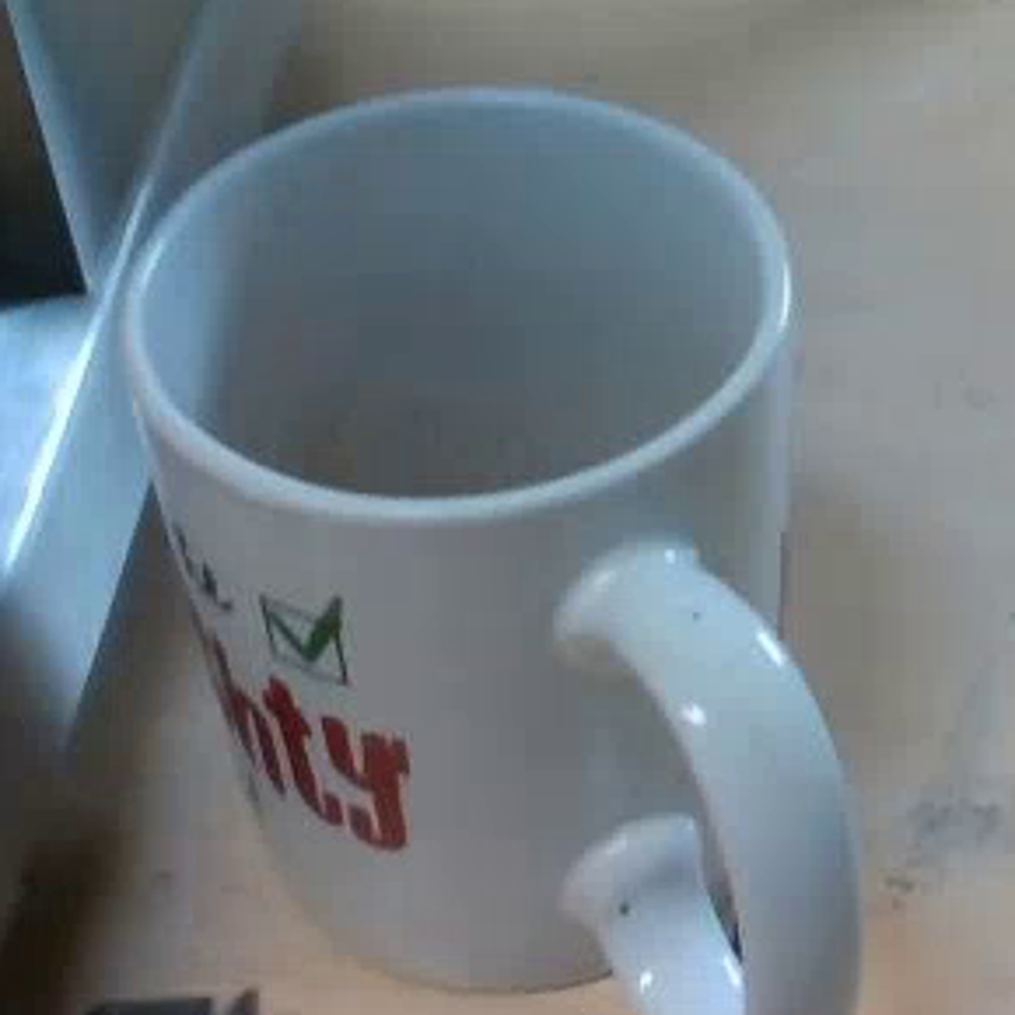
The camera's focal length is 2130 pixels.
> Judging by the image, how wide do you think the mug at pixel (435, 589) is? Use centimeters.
7.6 centimeters.
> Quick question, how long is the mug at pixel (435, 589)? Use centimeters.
12.4 centimeters.
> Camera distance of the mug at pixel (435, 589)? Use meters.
0.243 meters.
